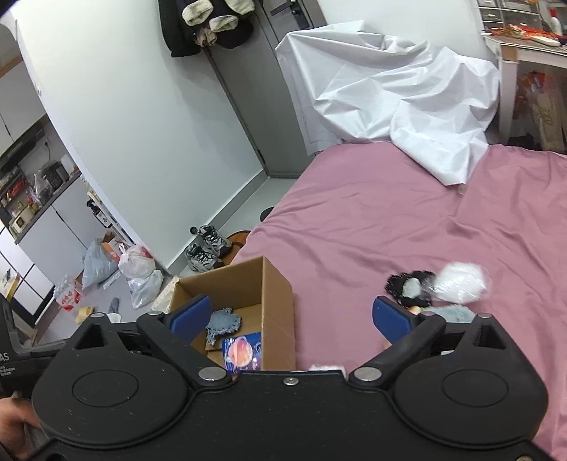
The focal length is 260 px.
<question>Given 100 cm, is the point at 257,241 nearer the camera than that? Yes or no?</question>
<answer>Yes</answer>
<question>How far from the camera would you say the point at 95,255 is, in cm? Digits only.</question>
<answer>166.7</answer>
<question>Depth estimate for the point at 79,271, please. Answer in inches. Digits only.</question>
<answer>72.0</answer>
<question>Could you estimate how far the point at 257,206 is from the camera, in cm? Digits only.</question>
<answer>158.8</answer>
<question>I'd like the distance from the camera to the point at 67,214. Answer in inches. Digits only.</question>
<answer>66.4</answer>
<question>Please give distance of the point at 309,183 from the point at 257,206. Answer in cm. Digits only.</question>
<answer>101.4</answer>
